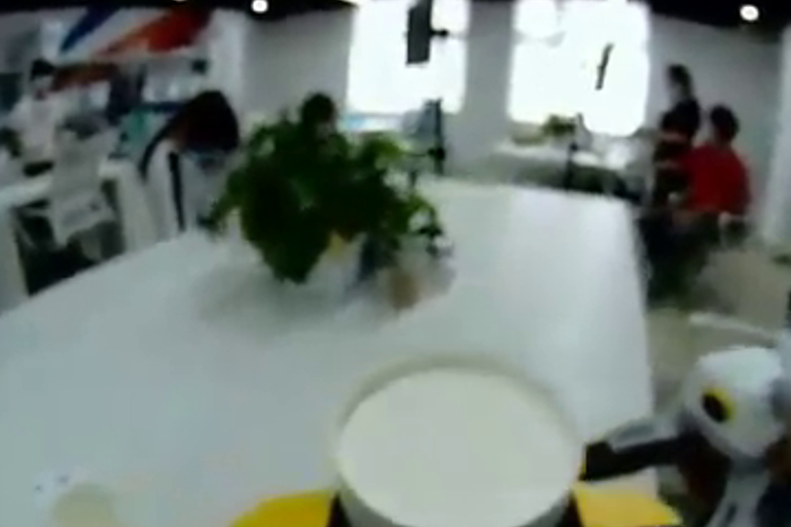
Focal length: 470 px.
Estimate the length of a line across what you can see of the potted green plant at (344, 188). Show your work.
Real span ≈ 32.2 cm
Edges: (240, 233), (413, 160)
Span in the image = √((413 − 240)² + (233 − 160)²) = 188 px
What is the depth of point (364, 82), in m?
5.465
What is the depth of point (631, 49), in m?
4.438
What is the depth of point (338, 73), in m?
5.513
